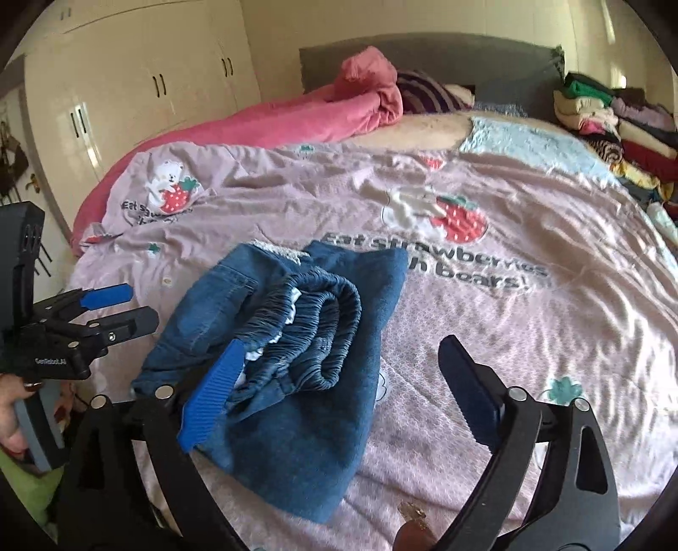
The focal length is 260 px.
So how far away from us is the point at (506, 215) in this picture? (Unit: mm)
About 307mm

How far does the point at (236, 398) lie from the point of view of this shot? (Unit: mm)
About 137mm

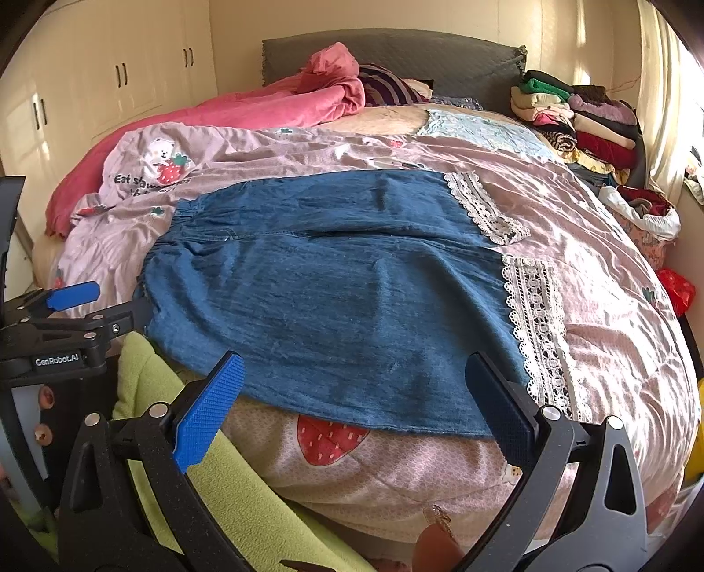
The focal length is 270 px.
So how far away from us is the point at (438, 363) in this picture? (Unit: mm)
About 195mm

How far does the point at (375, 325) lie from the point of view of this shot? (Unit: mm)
About 223mm

